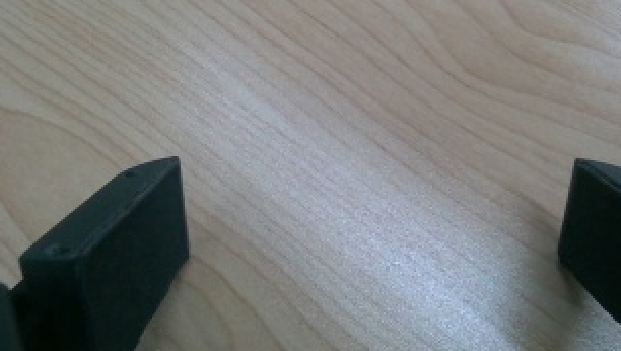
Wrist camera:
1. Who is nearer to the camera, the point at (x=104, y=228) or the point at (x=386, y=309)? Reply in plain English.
When the point at (x=104, y=228) and the point at (x=386, y=309) are compared by distance to the camera, the closer is the point at (x=104, y=228).
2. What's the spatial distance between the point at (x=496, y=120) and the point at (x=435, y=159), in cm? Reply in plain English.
Taking depth into account, the point at (x=496, y=120) and the point at (x=435, y=159) are 2.1 cm apart.
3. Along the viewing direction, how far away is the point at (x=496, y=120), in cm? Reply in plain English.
From where the picture was taken, the point at (x=496, y=120) is about 11.4 cm away.
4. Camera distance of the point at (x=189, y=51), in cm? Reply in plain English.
The range from the camera to the point at (x=189, y=51) is 12.9 cm.
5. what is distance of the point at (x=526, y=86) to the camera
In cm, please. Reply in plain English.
The point at (x=526, y=86) is at a depth of 11.8 cm.
